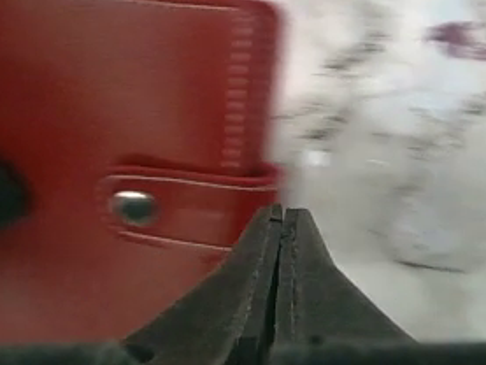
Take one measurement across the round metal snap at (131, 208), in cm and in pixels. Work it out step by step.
Real size ≈ 1.2 cm
Opposite edges: (113, 208), (157, 208)
Size in the image = 157 - 113 = 44 px
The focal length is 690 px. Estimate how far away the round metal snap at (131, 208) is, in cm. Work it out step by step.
Depth = focal length × real size / size in the image = 690 × 1.2 / 44 = 18.8 cm
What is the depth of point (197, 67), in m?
0.165
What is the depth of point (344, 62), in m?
0.173
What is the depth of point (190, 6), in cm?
16.2
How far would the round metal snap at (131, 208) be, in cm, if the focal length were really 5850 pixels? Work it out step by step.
Depth = focal length × real size / size in the image = 5850 × 1.2 / 44 = 159.5 cm
